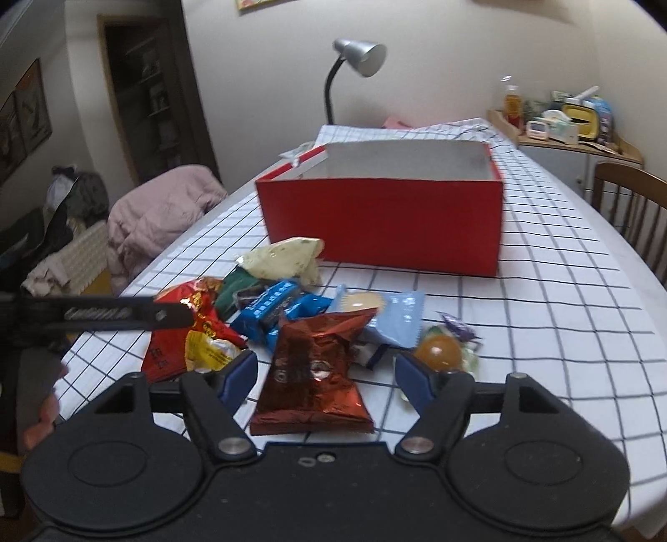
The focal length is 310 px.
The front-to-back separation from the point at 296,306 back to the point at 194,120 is 85 inches.
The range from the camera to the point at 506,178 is 22 inches.
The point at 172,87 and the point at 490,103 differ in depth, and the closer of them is the point at 490,103.
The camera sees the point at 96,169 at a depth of 62 inches.
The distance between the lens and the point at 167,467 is 2 inches.
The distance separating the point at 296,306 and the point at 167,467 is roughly 9 inches.
